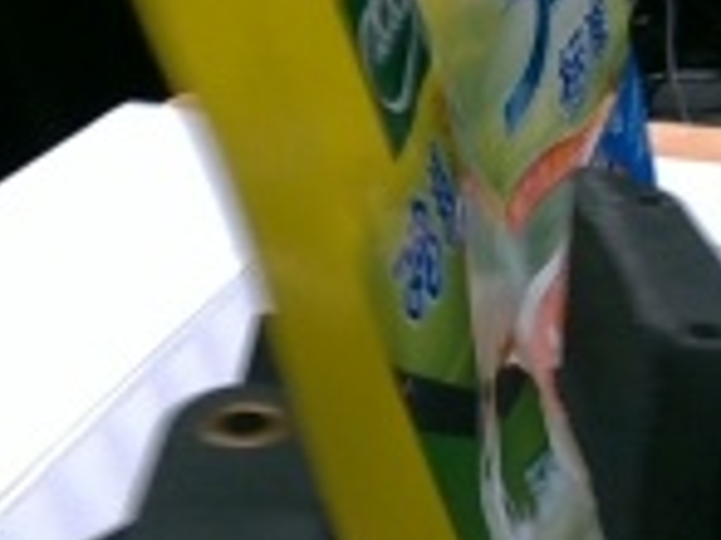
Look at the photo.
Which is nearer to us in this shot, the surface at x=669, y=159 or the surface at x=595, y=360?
surface at x=595, y=360

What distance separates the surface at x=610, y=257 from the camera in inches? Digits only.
3

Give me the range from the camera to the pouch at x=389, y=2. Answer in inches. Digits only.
3

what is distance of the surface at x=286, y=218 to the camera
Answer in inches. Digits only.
3

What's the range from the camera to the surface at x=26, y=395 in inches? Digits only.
14

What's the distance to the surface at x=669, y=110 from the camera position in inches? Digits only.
74

